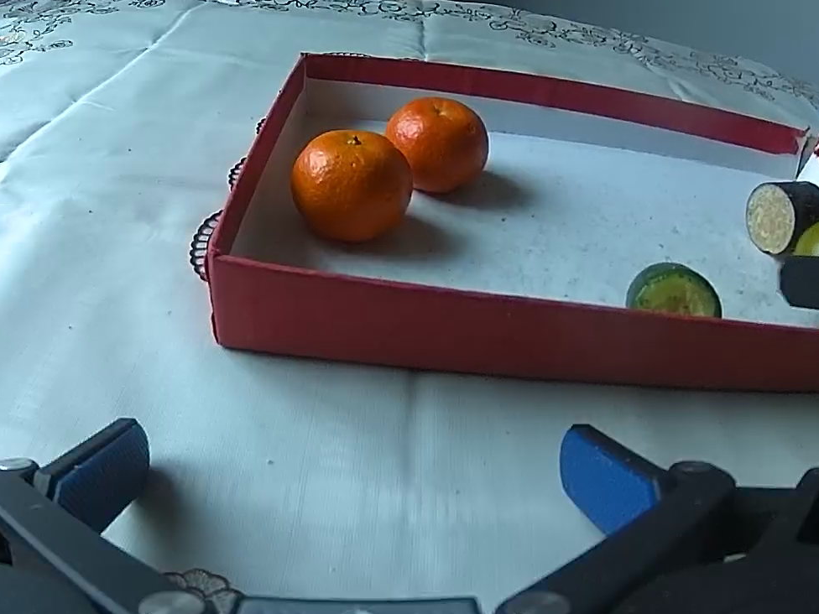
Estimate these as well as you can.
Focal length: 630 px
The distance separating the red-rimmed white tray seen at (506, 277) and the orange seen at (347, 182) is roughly 6.6 cm.
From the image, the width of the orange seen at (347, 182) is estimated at 4.2 cm.
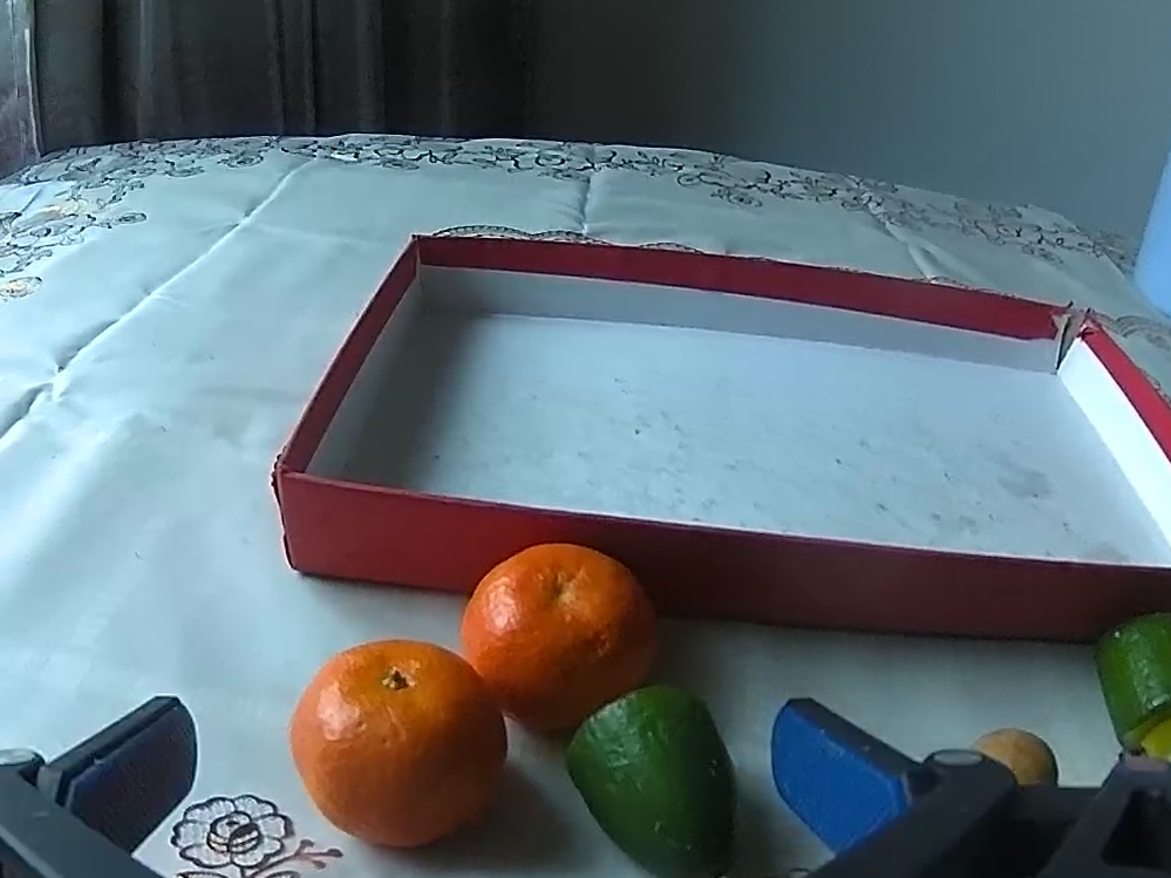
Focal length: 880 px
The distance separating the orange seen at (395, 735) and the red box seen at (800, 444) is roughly 20.1 cm.
